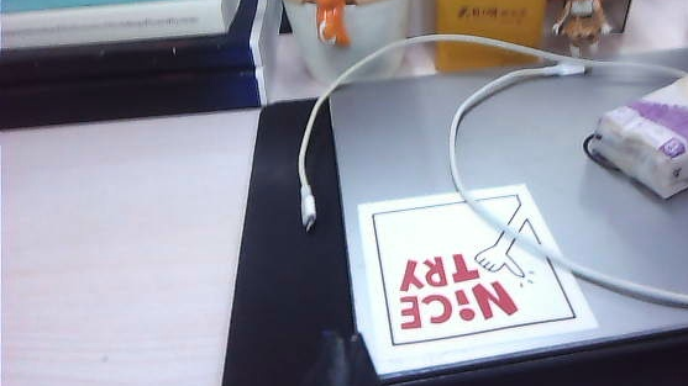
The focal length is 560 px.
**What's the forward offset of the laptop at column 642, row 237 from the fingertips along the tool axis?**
0.141 meters forward.

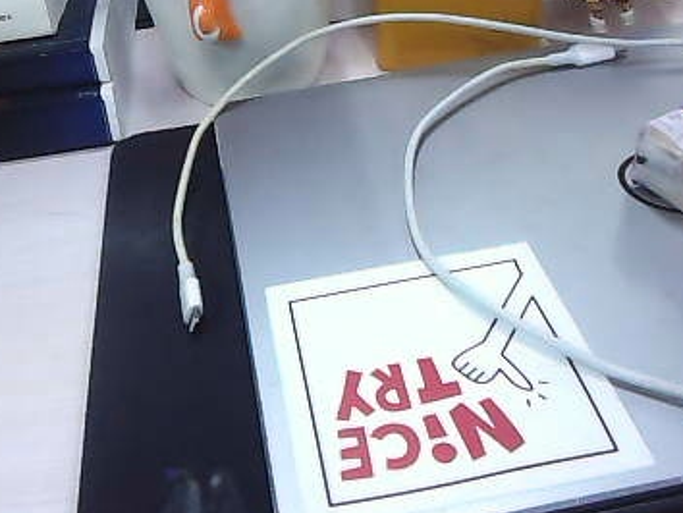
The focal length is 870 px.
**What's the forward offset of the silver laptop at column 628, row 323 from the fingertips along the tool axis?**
0.137 meters forward.

